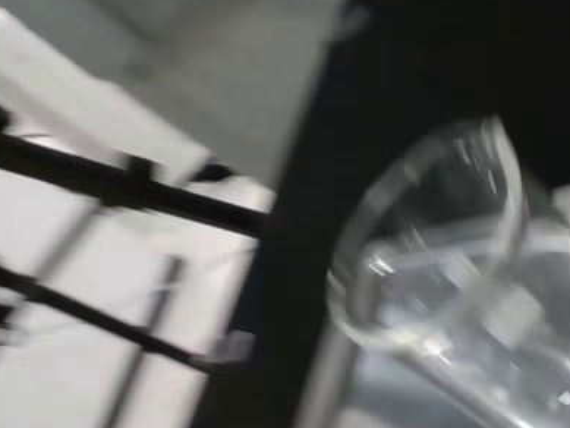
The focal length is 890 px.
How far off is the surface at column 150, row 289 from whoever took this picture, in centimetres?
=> 276.3 centimetres
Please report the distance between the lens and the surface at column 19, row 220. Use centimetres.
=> 258.8 centimetres
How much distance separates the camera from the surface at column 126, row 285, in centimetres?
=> 272.8 centimetres
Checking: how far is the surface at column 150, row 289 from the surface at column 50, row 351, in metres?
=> 0.371 metres
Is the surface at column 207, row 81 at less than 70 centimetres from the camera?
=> no
